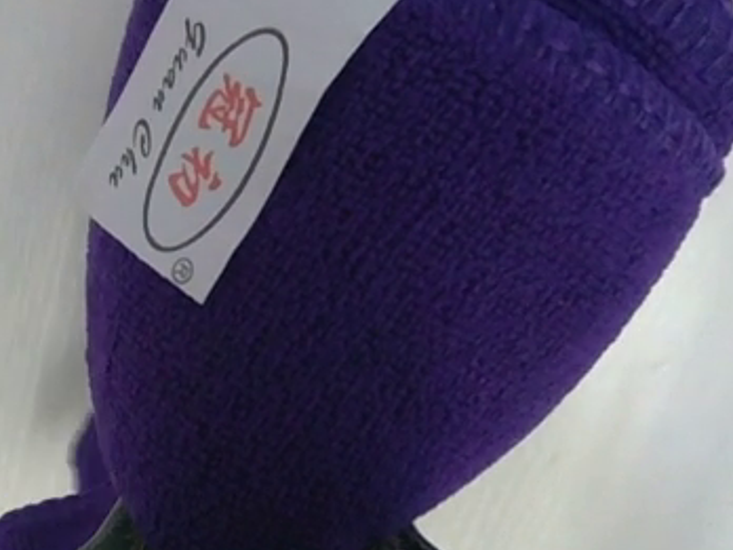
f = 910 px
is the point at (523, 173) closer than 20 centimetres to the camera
yes
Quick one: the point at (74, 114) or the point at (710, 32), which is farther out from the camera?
The point at (74, 114) is further away.
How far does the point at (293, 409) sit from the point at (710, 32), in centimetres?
Close to 5.6 centimetres.
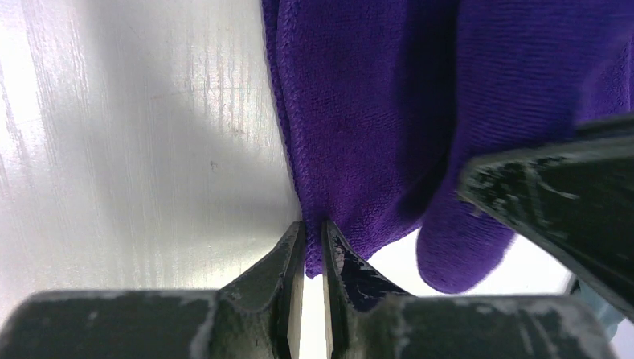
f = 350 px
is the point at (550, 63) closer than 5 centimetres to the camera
no
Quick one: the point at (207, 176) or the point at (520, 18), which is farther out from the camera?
The point at (207, 176) is further away.
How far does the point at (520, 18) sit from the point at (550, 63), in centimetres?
Close to 1.4 centimetres.
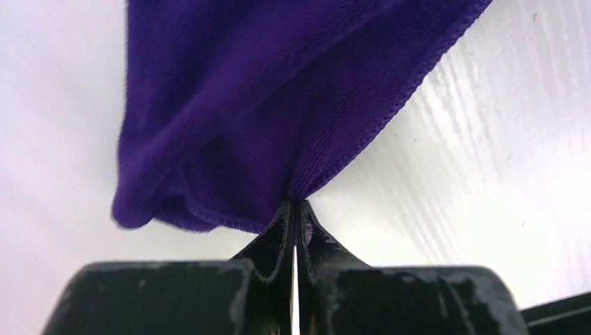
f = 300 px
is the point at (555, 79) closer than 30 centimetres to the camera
yes
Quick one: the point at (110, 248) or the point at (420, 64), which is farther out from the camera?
The point at (110, 248) is further away.
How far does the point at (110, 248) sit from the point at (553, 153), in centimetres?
Close to 24.7 centimetres.
